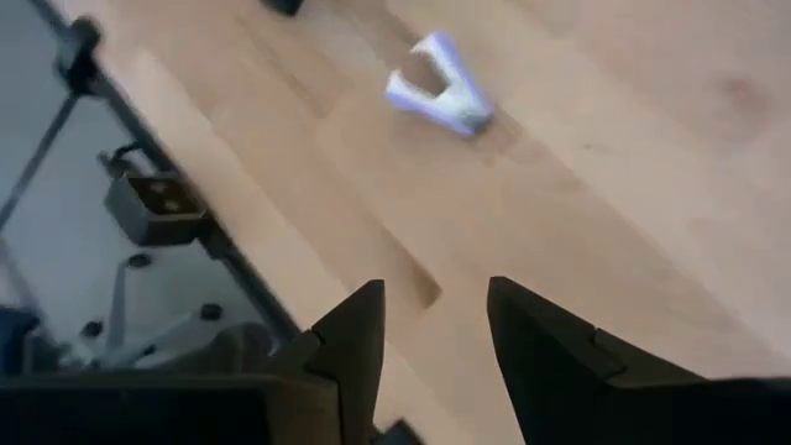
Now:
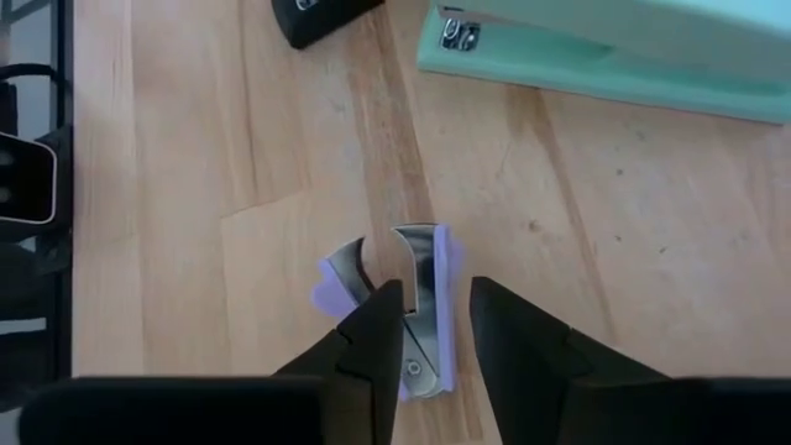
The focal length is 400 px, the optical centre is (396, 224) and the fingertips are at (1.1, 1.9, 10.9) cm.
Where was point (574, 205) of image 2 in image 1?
out of view
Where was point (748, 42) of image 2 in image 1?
out of view
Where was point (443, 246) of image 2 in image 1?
[439, 42]
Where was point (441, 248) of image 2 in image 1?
[439, 43]
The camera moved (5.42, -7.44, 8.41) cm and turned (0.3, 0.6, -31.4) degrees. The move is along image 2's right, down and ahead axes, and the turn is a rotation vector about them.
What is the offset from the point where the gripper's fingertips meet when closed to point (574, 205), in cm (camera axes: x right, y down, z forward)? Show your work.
Match in image 1: out of view, so can't triangulate
Estimated depth ≈ 13.1 cm
Right of the camera = (x − centre x) × depth / focal length = (574 − 396) × 13.1 / 400 = 5.8 cm
Down from the camera = (y − centre y) × depth / focal length = (205 − 224) × 13.1 / 400 = -0.6 cm
Offset = (right, down, depth) − fingertips = (5.8, -0.6, 13.1) − (1.1, 1.9, 10.9) = (4.7, -2.5, 2.2) cm
Between the fingers? no
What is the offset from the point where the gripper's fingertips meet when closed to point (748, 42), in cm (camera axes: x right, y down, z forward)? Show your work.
Match in image 1: out of view, so can't triangulate
Estimated depth ≈ 9.5 cm
Right of the camera = (x − centre x) × depth / focal length = (748 − 396) × 9.5 / 400 = 8.4 cm
Down from the camera = (y − centre y) × depth / focal length = (42 − 224) × 9.5 / 400 = -4.3 cm
Offset = (right, down, depth) − fingertips = (8.4, -4.3, 9.5) − (1.1, 1.9, 10.9) = (7.3, -6.2, -1.4) cm
Between the fingers? no
